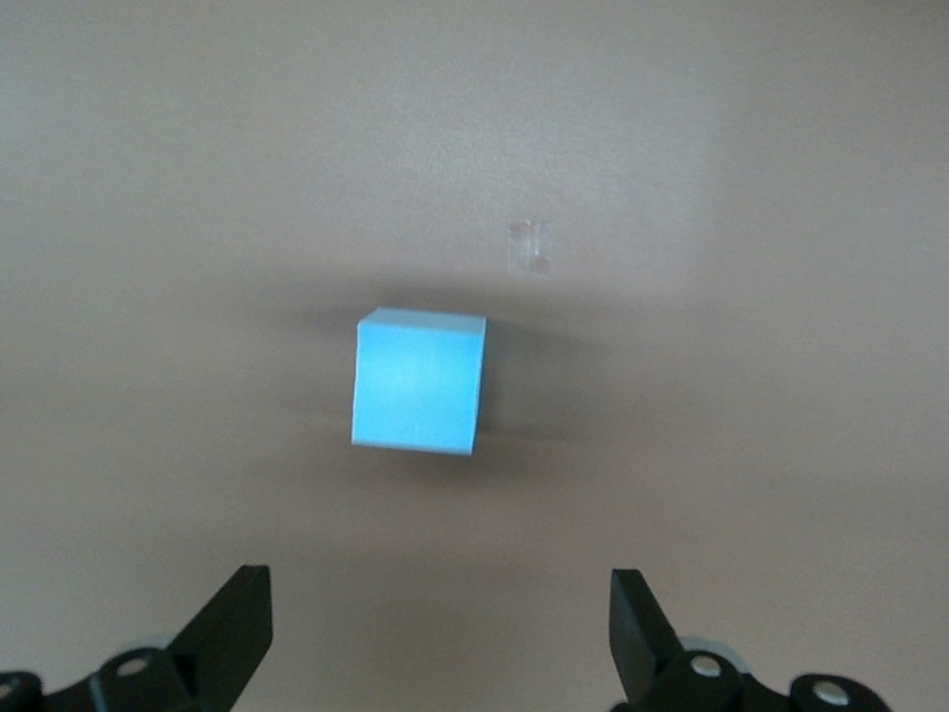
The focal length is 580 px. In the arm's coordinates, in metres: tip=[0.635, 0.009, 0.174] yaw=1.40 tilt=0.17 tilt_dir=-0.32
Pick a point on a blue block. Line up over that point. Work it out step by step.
Blue block: at (420, 359)
Spot straight below the gripper: (464, 419)
Error right in the image ≈ -0.022 m
Error up in the image ≈ 0.032 m
Image right, in the arm's axes = (cos(yaw), sin(yaw)) = (cos(1.40), sin(1.40)) = (0.170, 0.985)
Image up, in the arm's axes = (-sin(yaw), cos(yaw)) = (-0.985, 0.170)
Move = error right × image right + error up × image up = -0.022 × (0.170, 0.985) + 0.032 × (-0.985, 0.170) = (-0.035, -0.016) m
New position = tip + move = (0.635, 0.009) + (-0.035, -0.016) = (0.600, -0.007) m
Distance to move = √((-0.035)² + (-0.016)²) = 0.038 m
Lined up already (within 0.02 m)? 0.038 ≥ 0.02, so no
